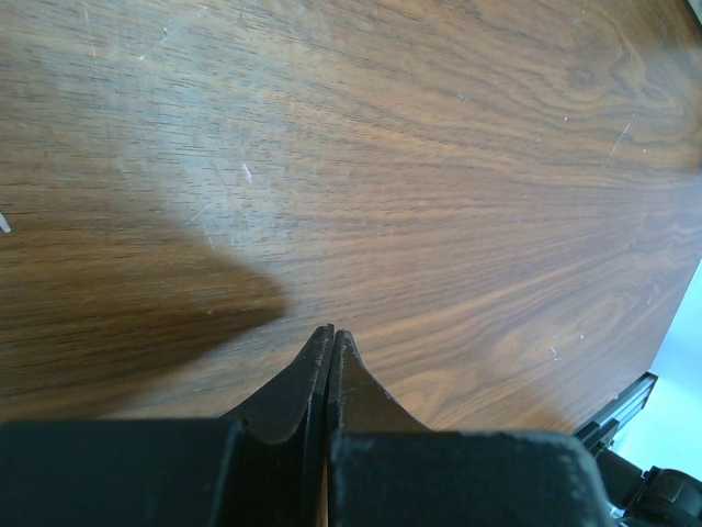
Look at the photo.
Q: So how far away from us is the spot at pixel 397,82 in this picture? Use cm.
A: 15.4
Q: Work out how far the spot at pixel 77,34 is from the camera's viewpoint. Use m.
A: 0.092
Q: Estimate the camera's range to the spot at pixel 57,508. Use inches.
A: 1.1
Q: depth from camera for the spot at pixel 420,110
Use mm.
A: 166
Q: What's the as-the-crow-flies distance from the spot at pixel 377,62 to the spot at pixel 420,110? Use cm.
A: 2.9
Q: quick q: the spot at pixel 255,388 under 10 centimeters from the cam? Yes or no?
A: no
